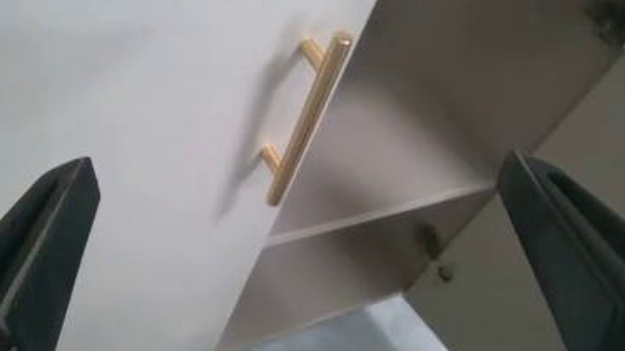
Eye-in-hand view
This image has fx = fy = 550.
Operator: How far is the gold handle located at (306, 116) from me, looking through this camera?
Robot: 34.2 cm
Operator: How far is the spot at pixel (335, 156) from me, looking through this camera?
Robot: 66.7 cm
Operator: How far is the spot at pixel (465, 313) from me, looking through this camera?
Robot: 83.1 cm
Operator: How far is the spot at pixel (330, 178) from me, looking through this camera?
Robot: 63.8 cm
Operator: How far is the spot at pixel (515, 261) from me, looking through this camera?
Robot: 74.9 cm
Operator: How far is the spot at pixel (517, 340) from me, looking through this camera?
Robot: 78.5 cm
